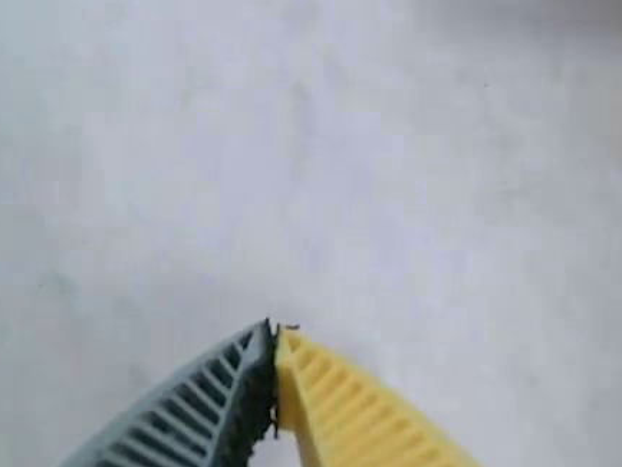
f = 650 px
Work out how far pixel (338, 313) is from the camera's viewpoint. Tell me briefly.
Answer: Depth: 162mm.
Any idea how far pixel (338, 313) is from pixel (265, 249)? Tell me briefly.
Answer: That's roughly 25mm.
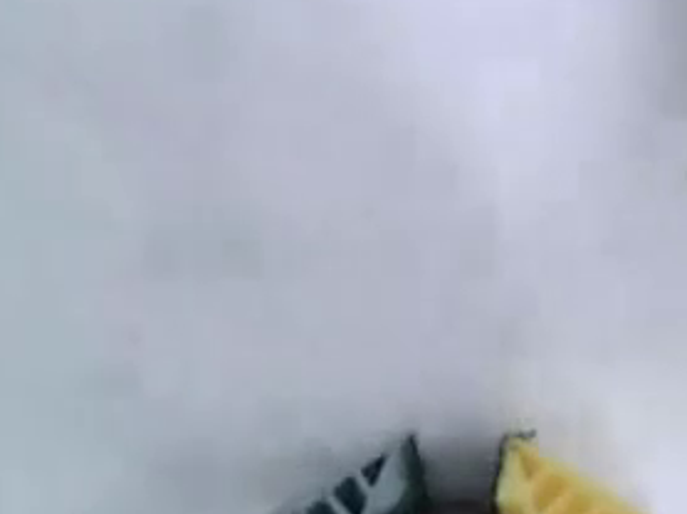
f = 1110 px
Work out how far pixel (517, 258) is from the camera's viewpoint. Tell me briefly.
Answer: Depth: 115mm.
Any idea how far pixel (273, 169) is from pixel (55, 67)? Tell me briefly.
Answer: That's roughly 23mm.
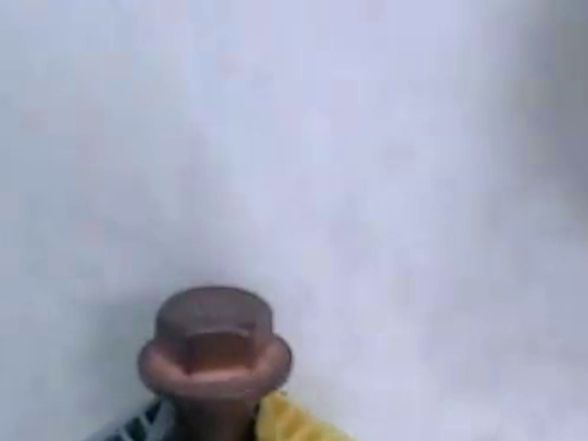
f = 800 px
Work out how far pixel (497, 355) is from the camera's viewpoint. Tell me briefly.
Answer: Depth: 129mm.
Any idea how far pixel (46, 184) is from pixel (203, 90)? Tell me briefly.
Answer: That's roughly 28mm.
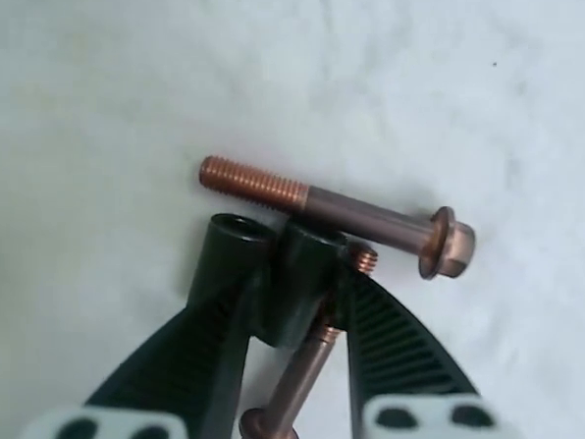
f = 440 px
Work out how far pixel (524, 168) is from the camera's viewpoint. Tell me briefly.
Answer: Depth: 121mm.
Any idea how far pixel (86, 386) is from pixel (237, 305)? Tell me briefly.
Answer: That's roughly 76mm.
